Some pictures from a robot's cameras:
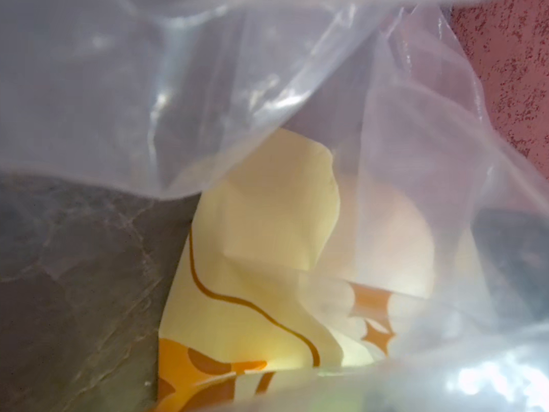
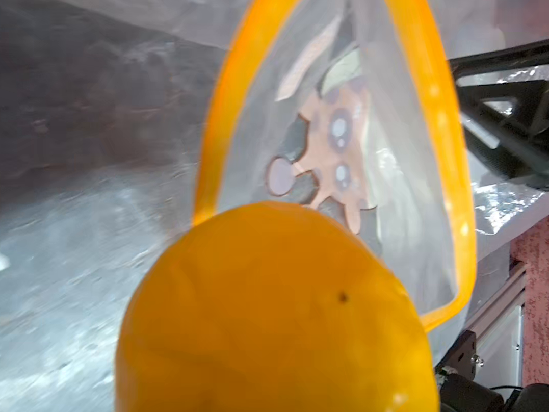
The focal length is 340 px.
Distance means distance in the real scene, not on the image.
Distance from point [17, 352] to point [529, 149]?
Approx. 10.8 inches
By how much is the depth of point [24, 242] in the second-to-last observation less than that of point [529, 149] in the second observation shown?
4.2 inches
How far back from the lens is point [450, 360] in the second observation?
Approx. 16.7 inches
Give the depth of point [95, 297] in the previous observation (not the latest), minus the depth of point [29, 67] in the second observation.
-2.1 inches
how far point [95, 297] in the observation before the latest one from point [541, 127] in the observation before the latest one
Approx. 21.6 inches
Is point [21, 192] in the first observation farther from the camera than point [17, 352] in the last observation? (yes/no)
No
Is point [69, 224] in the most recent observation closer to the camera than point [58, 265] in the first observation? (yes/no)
No
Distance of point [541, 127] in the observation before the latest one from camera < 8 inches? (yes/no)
No
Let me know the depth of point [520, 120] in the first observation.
Approx. 18.3 inches
